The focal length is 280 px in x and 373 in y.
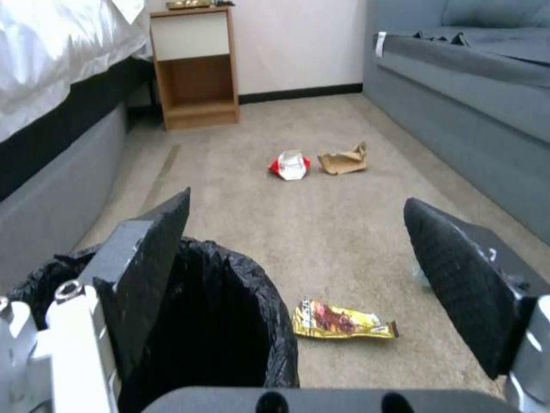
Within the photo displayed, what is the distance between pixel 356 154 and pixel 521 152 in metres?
0.461

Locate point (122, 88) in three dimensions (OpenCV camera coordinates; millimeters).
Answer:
(-664, -378, 1208)

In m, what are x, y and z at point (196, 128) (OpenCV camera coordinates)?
(-0.426, -0.310, 1.516)

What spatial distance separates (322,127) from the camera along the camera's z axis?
1416 millimetres

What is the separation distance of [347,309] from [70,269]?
48.4 cm

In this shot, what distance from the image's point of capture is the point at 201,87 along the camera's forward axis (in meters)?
1.722

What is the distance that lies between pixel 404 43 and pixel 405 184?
1.883ft

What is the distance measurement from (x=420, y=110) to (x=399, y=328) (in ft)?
2.804

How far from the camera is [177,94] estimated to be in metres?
1.719

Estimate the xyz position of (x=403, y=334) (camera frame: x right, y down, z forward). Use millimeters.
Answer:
(247, 187, 531)

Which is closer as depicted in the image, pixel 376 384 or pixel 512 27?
pixel 376 384

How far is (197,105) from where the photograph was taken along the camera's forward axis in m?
1.583

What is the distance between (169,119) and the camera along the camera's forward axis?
1.504m

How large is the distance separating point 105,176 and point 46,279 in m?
0.808

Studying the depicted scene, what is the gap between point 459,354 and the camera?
495 millimetres

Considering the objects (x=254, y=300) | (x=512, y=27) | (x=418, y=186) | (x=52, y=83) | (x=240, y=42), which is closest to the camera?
(x=254, y=300)

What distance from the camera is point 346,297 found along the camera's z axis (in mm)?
606

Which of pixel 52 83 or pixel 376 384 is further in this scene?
pixel 52 83

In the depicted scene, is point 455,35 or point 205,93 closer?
point 455,35

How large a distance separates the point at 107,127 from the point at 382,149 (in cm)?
108.9

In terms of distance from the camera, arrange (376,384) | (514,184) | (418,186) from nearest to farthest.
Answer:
(376,384), (514,184), (418,186)

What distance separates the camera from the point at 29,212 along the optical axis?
0.616m

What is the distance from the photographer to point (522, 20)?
3.597 ft
